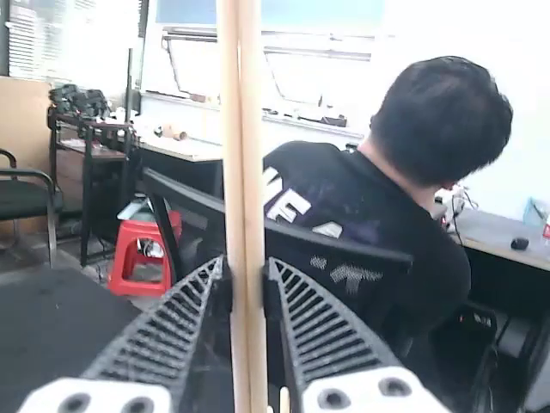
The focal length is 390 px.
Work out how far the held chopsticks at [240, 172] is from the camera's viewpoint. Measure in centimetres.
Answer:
11.8 cm
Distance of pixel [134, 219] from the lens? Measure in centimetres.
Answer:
172.6 cm
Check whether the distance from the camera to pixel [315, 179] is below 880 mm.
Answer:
yes
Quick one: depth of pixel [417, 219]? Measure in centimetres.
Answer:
65.9 cm
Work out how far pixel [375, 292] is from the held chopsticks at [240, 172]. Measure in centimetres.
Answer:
51.6 cm
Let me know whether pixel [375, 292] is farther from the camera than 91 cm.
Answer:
no
